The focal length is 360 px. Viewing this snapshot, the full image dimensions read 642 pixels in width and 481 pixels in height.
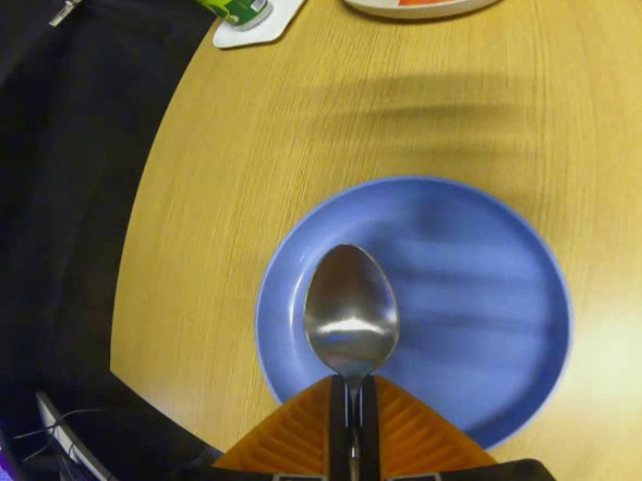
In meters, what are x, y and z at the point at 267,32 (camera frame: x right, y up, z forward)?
(-0.076, 0.302, 0.378)

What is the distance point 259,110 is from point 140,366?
15.15 inches

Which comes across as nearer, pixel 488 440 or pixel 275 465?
pixel 275 465

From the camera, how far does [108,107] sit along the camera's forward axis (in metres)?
0.664

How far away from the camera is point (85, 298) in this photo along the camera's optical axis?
2.331 feet

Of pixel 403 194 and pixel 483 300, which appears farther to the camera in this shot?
pixel 403 194

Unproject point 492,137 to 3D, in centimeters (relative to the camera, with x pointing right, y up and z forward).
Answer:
(12.2, 8.6, 22.7)

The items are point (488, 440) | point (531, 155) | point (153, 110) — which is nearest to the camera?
point (488, 440)

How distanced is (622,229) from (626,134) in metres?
0.081

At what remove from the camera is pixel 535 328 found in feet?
0.599

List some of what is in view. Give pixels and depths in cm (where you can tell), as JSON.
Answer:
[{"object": "spoon", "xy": [351, 311]}, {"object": "blue plate", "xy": [480, 294], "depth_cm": 20.9}]

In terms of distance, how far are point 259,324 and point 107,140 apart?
2.316 ft

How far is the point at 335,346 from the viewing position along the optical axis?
0.499 feet

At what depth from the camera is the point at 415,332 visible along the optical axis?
0.228 m

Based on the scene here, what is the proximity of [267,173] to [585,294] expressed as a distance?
0.286m

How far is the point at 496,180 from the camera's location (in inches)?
8.68

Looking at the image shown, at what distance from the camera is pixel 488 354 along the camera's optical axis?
7.79 inches

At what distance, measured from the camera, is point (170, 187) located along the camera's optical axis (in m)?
0.410
